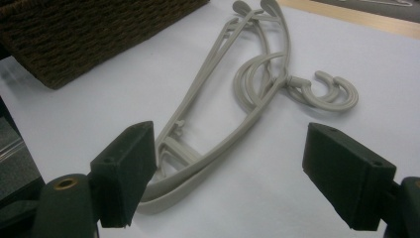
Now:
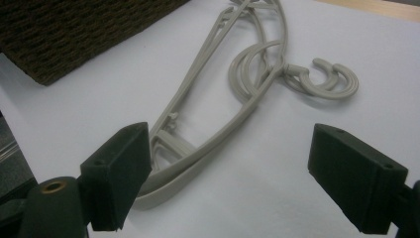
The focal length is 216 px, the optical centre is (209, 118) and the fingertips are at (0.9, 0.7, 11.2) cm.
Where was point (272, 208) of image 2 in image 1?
[274, 216]
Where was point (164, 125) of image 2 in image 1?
[171, 132]
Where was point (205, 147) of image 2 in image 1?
[211, 155]
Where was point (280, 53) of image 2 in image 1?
[284, 64]
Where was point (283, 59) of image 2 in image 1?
[286, 71]
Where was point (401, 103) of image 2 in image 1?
[399, 116]
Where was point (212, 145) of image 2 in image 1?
[217, 153]
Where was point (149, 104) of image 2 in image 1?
[155, 111]
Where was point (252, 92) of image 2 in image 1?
[256, 102]
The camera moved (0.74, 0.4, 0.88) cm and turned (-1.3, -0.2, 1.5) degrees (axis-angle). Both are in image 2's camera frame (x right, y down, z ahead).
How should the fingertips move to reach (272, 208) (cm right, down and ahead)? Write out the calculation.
Same point in image 1: (274, 216)
Lens distortion: small
With the camera's turn undone = (274, 216) rotated by (1.3, 0.2, -1.5) degrees = (277, 209)
Parallax in x = 277 - 272 = 5 px, too small to triangulate
Estimated depth ≈ 18.5 cm
Right of the camera = (x - centre x) × depth / focal length = (272 - 209) × 18.5 / 216 = 5.4 cm
Down from the camera = (y - centre y) × depth / focal length = (208 - 118) × 18.5 / 216 = 7.7 cm
Offset = (right, down, depth) - fingertips = (5.4, 7.7, 18.5) - (0.9, 0.7, 11.2) = (4.5, 7.0, 7.3) cm
Between the fingers? no
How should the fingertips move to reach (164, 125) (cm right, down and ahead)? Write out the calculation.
Same point in image 1: (171, 132)
Lens distortion: small
With the camera's turn undone = (171, 132) rotated by (1.3, 0.2, -1.5) degrees = (172, 128)
Parallax in x = 172 - 164 = 8 px, too small to triangulate
Estimated depth ≈ 24.0 cm
Right of the camera = (x - centre x) × depth / focal length = (164 - 209) × 24.0 / 216 = -5.0 cm
Down from the camera = (y - centre y) × depth / focal length = (125 - 118) × 24.0 / 216 = 0.8 cm
Offset = (right, down, depth) - fingertips = (-5.0, 0.8, 24.0) - (0.9, 0.7, 11.2) = (-5.9, 0.1, 12.8) cm
Between the fingers? no
